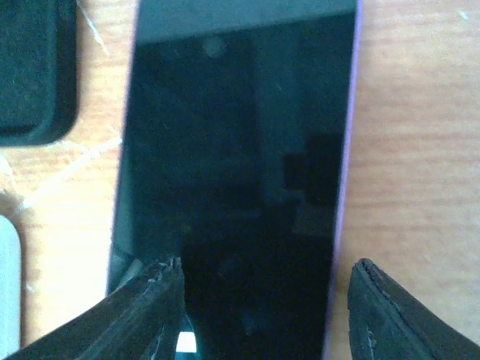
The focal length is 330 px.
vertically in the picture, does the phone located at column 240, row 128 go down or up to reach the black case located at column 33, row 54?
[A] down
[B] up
B

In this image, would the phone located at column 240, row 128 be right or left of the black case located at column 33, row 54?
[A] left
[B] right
B

